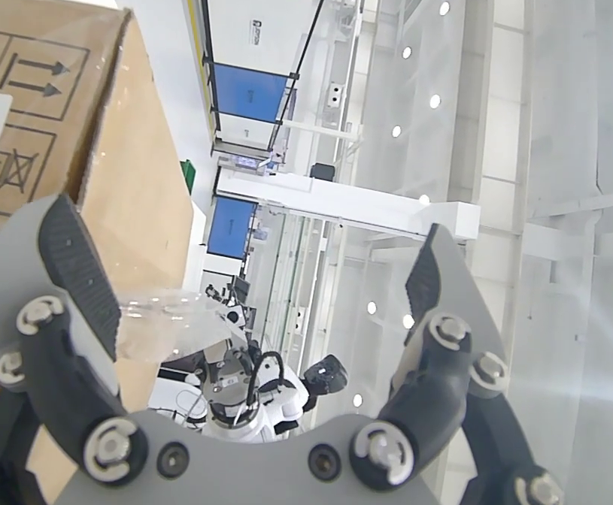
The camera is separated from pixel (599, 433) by 12.7 ft.
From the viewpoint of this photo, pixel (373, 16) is 20.6 ft away.
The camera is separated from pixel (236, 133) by 18.0 ft.
